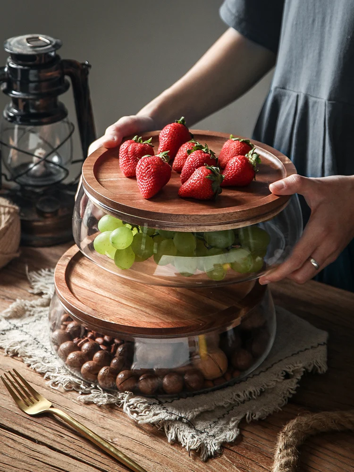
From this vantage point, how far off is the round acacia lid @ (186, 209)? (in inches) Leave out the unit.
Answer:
29.4
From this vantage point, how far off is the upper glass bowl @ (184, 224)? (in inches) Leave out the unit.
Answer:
28.5
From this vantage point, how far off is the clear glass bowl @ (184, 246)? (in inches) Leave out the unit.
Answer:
29.3
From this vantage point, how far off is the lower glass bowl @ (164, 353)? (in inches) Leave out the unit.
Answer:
31.1
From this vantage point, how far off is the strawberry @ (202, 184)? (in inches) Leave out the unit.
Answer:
29.8
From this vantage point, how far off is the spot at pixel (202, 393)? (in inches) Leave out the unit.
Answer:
31.9
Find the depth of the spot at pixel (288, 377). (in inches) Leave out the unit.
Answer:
33.3
